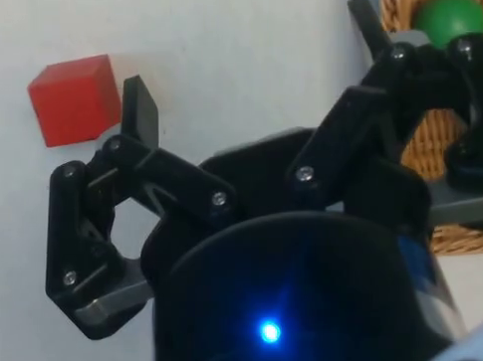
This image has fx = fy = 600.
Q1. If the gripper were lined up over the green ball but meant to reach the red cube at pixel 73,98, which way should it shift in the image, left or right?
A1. Left.

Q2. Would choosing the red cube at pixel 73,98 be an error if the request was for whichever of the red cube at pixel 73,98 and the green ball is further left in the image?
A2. No.

